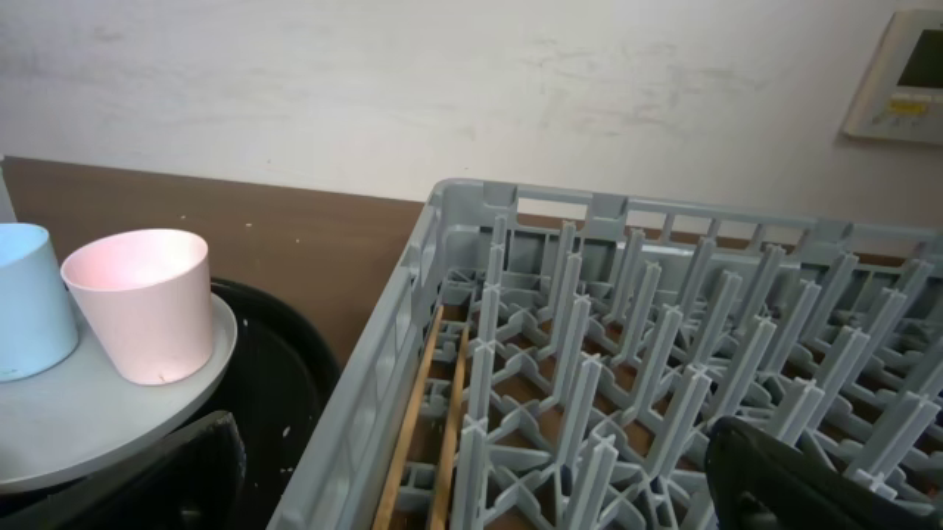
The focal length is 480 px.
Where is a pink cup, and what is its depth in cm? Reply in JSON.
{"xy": [140, 301], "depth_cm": 26.9}
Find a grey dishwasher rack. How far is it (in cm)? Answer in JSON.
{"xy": [665, 339], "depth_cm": 29.0}
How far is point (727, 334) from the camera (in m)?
0.379
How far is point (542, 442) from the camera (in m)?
0.284
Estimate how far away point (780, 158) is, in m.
0.551
